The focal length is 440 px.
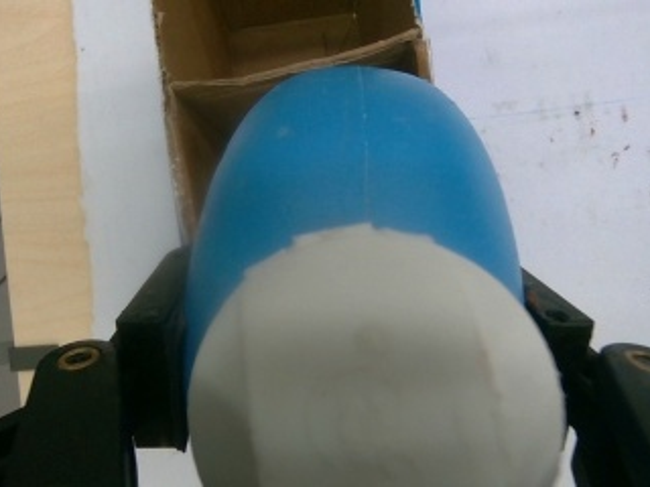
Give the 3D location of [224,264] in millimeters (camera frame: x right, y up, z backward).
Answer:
(-19, -4, -80)

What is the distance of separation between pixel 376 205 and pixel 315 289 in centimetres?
1.9

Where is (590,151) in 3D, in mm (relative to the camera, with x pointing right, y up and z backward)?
(187, 66, -328)

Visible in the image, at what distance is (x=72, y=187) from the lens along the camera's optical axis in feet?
1.148

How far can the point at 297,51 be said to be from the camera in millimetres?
330

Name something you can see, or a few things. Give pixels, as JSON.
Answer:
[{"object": "cardboard divider", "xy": [295, 70]}]

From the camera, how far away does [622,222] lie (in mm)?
329

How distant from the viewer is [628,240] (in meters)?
0.329

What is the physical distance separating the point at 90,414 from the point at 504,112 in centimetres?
33.5

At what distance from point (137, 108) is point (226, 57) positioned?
0.085 metres

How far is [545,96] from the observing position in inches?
12.92

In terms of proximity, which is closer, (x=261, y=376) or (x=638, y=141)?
(x=261, y=376)

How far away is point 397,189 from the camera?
0.078m

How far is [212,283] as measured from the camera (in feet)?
0.266

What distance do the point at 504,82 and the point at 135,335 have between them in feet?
1.072

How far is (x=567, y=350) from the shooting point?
8.7 centimetres

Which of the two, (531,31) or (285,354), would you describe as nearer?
(285,354)

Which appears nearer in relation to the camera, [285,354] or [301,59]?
[285,354]
